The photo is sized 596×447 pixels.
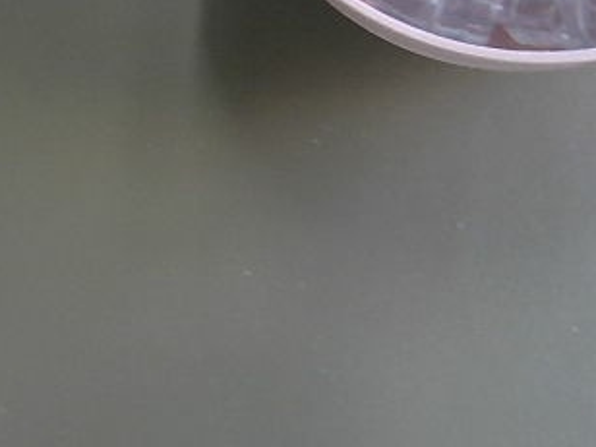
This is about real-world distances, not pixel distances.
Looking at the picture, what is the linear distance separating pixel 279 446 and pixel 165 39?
16.5 centimetres

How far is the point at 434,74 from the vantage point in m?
0.351

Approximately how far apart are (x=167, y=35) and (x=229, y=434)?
6.22 inches

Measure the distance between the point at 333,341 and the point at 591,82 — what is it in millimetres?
142

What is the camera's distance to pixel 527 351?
1.116 feet

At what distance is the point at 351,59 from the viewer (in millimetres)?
353

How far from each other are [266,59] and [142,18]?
5.3 centimetres

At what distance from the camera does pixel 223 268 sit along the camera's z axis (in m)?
0.348

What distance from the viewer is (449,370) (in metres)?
0.341

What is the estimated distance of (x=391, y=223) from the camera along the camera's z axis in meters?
0.346

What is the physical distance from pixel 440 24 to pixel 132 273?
0.150 meters

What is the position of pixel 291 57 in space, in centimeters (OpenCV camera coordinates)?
(-0.3, -6.6, 35.4)

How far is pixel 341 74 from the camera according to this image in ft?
1.156

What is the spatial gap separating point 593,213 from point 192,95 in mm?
163

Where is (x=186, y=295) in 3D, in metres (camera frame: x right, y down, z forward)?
(-0.043, 0.028, 0.347)

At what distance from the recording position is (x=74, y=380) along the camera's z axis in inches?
13.64

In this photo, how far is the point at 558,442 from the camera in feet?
1.105

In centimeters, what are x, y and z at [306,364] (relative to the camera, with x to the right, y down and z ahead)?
(0.3, 5.4, 34.3)
